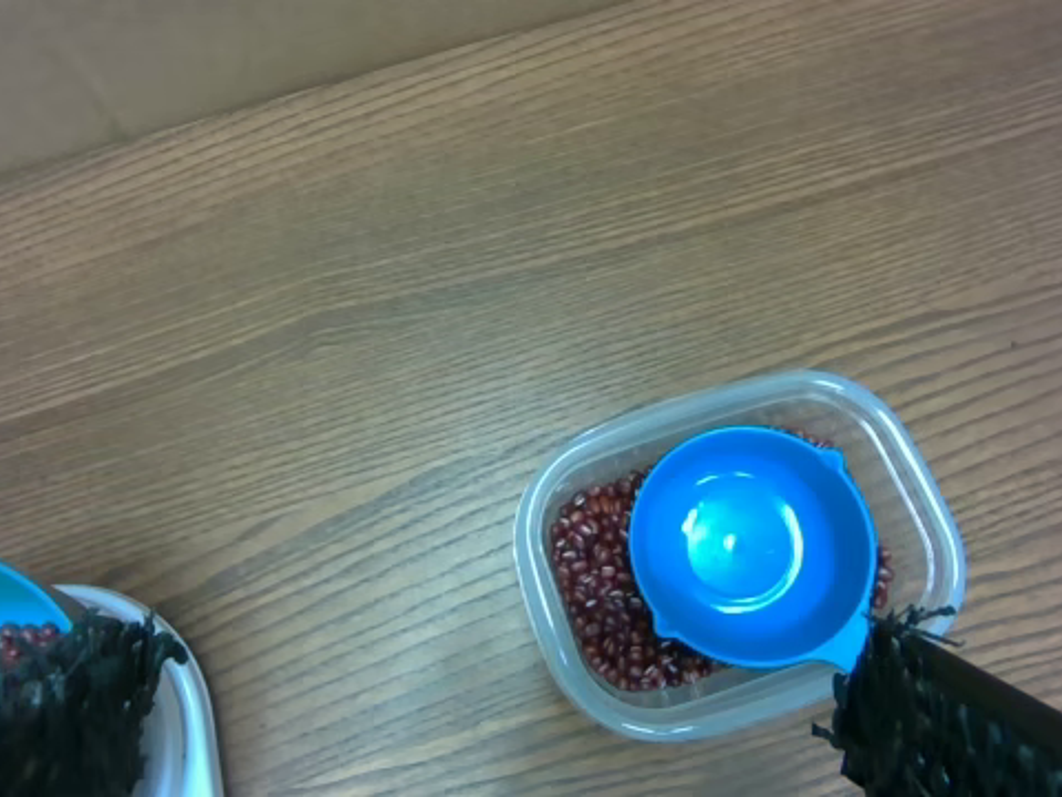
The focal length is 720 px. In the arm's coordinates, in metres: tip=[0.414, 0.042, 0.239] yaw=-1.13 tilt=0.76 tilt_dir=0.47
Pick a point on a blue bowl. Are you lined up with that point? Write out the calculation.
Blue bowl: at (753, 543)
Where the gripper would land if it went straight down: (527, 645)
Error right in the image ~ 0.092 m
Error up in the image ~ 0.040 m
Image right, in the arm's axes = (cos(yaw), sin(yaw)) = (cos(-1.13), sin(-1.13)) = (0.427, -0.904)
Image up, in the arm's axes = (-sin(yaw), cos(yaw)) = (0.904, 0.427)
Move = error right * image right + error up * image up = 0.092 * (0.427, -0.904) + 0.040 * (0.904, 0.427) = (0.075, -0.066) m
Target = tip + move = (0.414, 0.042) + (0.075, -0.066) = (0.489, -0.024) m
Length of the move = sqrt(0.075**2 + (-0.066)**2) = 0.100 m
Lined up (within 0.02 m)? 0.100 >= 0.02, so no
